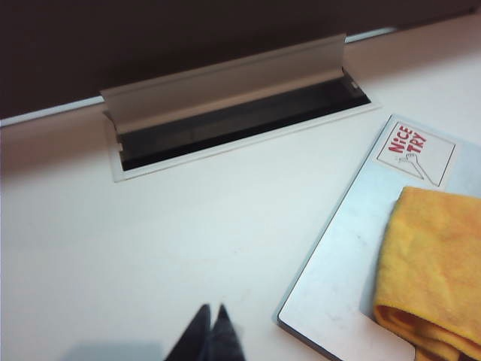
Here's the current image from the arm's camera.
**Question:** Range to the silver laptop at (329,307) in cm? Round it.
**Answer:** I'd estimate 33 centimetres.

